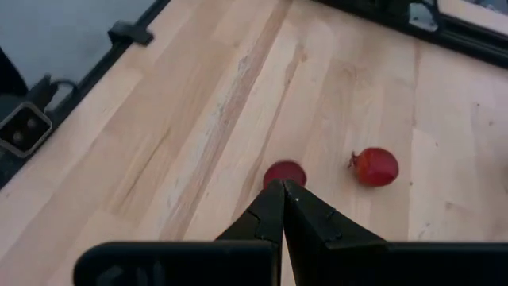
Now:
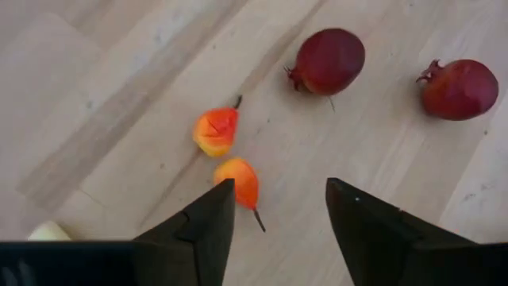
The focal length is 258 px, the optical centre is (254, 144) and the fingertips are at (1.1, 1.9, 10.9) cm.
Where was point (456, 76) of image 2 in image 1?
[367, 161]
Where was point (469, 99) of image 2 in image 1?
[381, 173]
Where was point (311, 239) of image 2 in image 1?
out of view
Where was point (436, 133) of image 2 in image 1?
[376, 197]
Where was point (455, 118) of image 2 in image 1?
[381, 185]
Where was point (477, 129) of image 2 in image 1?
[402, 184]
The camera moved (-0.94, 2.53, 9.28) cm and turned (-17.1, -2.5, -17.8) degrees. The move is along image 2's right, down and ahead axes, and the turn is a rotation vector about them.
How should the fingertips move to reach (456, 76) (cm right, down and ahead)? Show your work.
Same point in image 1: (367, 161)
Lens distortion: small
Corrected for the turn = (367, 161) rotated by (17.1, 2.5, 17.8) degrees = (382, 121)
Disparity in x = 382 - 456 = -74 px
Pixels from centre = 382 - 254 = 128 px
Depth = (focal length × move right - pixels from centre × move ahead) / disparity = (258 × (-0.94) - 128 × 9.28) / (-74) = (-242.52 - 1187.84) / (-74) = -1430.36 / (-74) = 19.3 cm
Right of the camera ≈ 15.3 cm
Down from the camera ≈ -5.1 cm
From the fingertips = (right, down, depth) - fingertips = (15.3, -5.1, 19.3) - (1.1, 1.9, 10.9) = (14.2, -7.0, 8.4) cm
Between the fingers? no
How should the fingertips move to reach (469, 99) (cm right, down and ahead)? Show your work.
Same point in image 1: (381, 173)
Lens distortion: small
Corrected for the turn = (381, 173) rotated by (17.1, 2.5, 17.8) degrees = (390, 136)
Disparity in x = 390 - 469 = -79 px
Pixels from centre = 390 - 254 = 136 px
Depth = (focal length × move right - pixels from centre × move ahead) / disparity = (258 × (-0.94) - 136 × 9.28) / (-79) = (-242.52 - 1262.08) / (-79) = -1504.6 / (-79) = 19.0 cm
Right of the camera ≈ 16.0 cm
Down from the camera ≈ -3.3 cm
From the fingertips = (right, down, depth) - fingertips = (16.0, -3.3, 19.0) - (1.1, 1.9, 10.9) = (14.9, -5.2, 8.1) cm
Between the fingers? no
